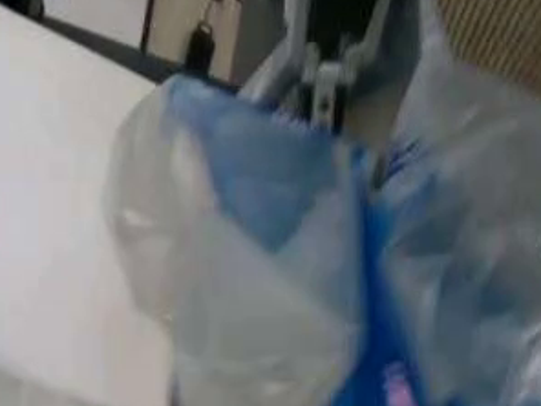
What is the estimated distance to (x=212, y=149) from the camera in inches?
7.45

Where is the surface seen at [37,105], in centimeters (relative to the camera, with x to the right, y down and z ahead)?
(-26.0, -8.1, 64.2)

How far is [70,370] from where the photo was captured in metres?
0.513

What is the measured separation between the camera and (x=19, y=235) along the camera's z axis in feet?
1.812

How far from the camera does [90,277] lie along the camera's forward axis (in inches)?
22.44

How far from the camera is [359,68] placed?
0.239m

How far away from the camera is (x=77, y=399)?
501mm

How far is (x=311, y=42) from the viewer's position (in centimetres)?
23.6

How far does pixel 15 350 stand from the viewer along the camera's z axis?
0.496 meters

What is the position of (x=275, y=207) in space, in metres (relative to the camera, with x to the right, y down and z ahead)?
(0.001, 0.001, 0.183)
